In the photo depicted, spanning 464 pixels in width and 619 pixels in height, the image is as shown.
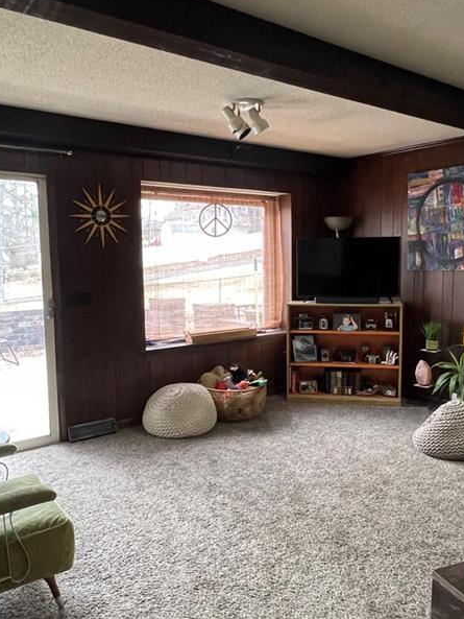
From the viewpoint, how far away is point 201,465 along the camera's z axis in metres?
3.59

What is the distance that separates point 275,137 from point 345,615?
355 centimetres

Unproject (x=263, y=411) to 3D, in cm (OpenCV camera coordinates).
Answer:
(28, 92, 477)

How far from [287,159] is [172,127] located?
1305 mm

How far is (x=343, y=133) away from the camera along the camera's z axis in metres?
4.25

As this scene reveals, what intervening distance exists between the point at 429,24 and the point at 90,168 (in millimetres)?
2732

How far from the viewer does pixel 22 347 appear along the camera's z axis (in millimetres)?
3992

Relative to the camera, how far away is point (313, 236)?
18.1ft

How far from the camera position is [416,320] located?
193 inches

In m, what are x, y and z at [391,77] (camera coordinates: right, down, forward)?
(0.82, -1.18, 2.67)

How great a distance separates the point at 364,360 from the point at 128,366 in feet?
7.39

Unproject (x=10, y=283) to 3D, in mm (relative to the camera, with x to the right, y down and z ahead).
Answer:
(-1593, -188, 3903)

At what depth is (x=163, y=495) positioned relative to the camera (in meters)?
3.15

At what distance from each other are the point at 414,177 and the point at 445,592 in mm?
3849

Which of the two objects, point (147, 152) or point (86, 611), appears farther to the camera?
point (147, 152)

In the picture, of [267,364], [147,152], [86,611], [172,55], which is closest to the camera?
[86,611]

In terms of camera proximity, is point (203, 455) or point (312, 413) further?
point (312, 413)

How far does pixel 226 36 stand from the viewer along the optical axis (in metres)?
2.03

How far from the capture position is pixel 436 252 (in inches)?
183

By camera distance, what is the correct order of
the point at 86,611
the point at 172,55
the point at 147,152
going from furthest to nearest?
1. the point at 147,152
2. the point at 172,55
3. the point at 86,611

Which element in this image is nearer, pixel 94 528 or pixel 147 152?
pixel 94 528

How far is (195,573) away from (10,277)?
99.4 inches

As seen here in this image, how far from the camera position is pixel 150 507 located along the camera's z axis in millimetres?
3001
